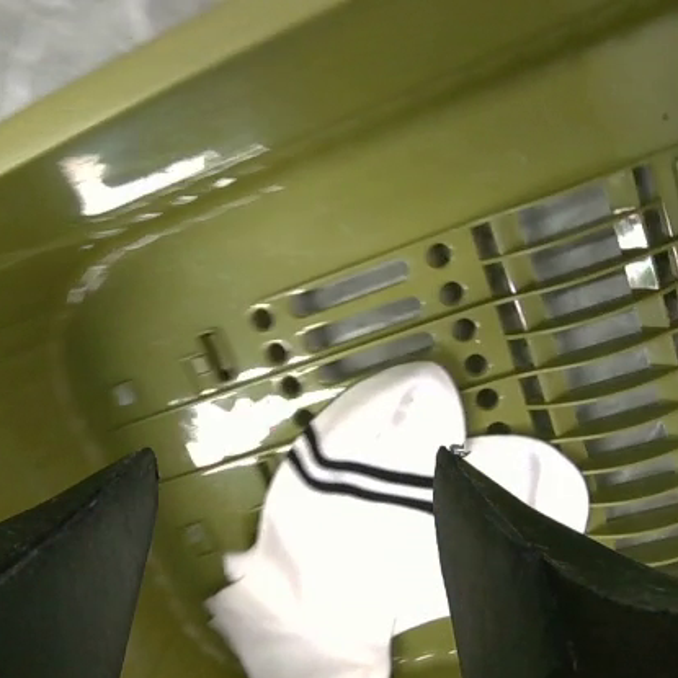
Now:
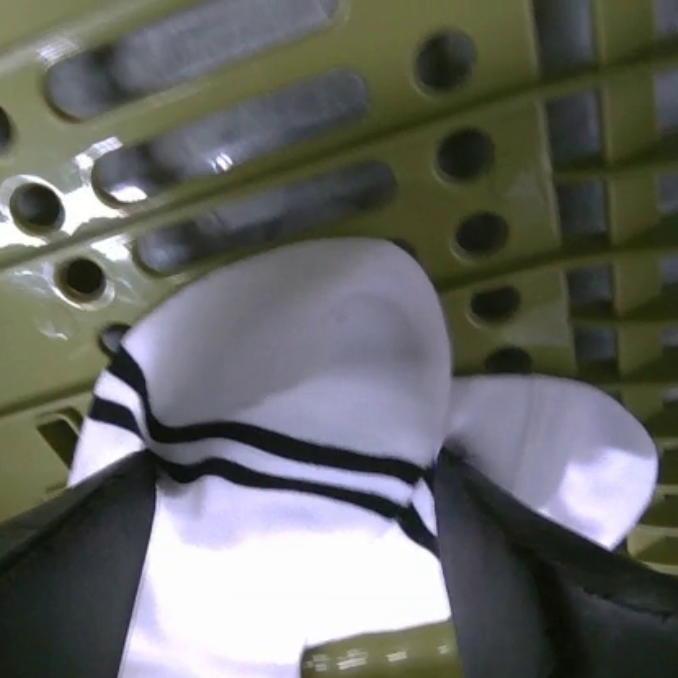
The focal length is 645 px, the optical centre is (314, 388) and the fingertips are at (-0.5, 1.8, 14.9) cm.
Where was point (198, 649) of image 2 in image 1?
[324, 627]
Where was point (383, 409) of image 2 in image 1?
[431, 451]
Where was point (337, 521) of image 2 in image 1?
[408, 520]
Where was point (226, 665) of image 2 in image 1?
[342, 640]
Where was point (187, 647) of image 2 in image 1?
[317, 624]
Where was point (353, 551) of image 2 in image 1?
[419, 544]
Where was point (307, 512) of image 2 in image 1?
[393, 514]
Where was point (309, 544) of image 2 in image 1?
[393, 536]
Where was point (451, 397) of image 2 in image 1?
[466, 445]
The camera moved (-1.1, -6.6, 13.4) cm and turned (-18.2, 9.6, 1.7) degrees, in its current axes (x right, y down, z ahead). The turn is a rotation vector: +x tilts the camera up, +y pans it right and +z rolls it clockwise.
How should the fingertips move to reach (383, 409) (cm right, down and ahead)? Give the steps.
In image 1: (431, 451)
Lens distortion: small
Corrected for the turn = (431, 451) rotated by (18.2, -9.6, -1.7) degrees = (321, 242)
Parallax in y = 242 - 409 = -167 px
Pixels from centre = 242 - 388 = -146 px
Depth = (focal length * move down - pixels from centre * move ahead) / parallax = (645 * (-6.6) - (-146) * 13.4) / (-167) = (-4257 - (-1956.4)) / (-167) = -2300.6 / (-167) = 13.8 cm
Right of the camera = (x - centre x) * depth / focal length = (383 - 314) * 13.8 / 645 = 1.5 cm
Down from the camera = (y - centre y) * depth / focal length = (409 - 388) * 13.8 / 645 = 0.4 cm
Offset = (right, down, depth) - fingertips = (1.5, 0.4, 13.8) - (-0.5, 1.8, 14.9) = (2.0, -1.4, -1.1) cm
If I closed now, would that point be between the fingertips? maybe
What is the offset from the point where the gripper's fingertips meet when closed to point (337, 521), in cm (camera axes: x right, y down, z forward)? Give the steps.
In image 1: (408, 520)
Lens distortion: small
Corrected for the turn = (408, 520) rotated by (18.2, -9.6, -1.7) degrees = (299, 311)
Parallax in y = 311 - 521 = -210 px
Pixels from centre = 311 - 388 = -77 px
Depth = (focal length * move down - pixels from centre * move ahead) / parallax = (645 * (-6.6) - (-77) * 13.4) / (-210) = (-4257 - (-1031.8)) / (-210) = -3225.2 / (-210) = 15.4 cm
Right of the camera = (x - centre x) * depth / focal length = (337 - 314) * 15.4 / 645 = 0.5 cm
Down from the camera = (y - centre y) * depth / focal length = (521 - 388) * 15.4 / 645 = 3.2 cm
Offset = (right, down, depth) - fingertips = (0.5, 3.2, 15.4) - (-0.5, 1.8, 14.9) = (1.0, 1.4, 0.5) cm
If I closed now, would that point be between the fingertips? maybe
